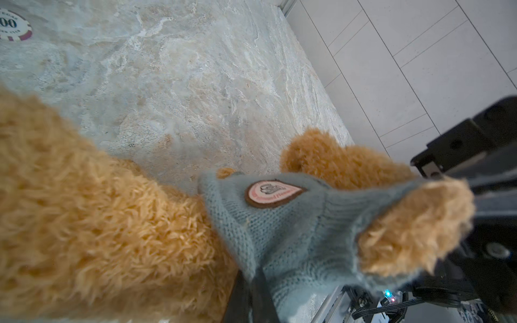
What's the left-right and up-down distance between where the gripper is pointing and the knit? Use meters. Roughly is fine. right 0.03, up 0.01
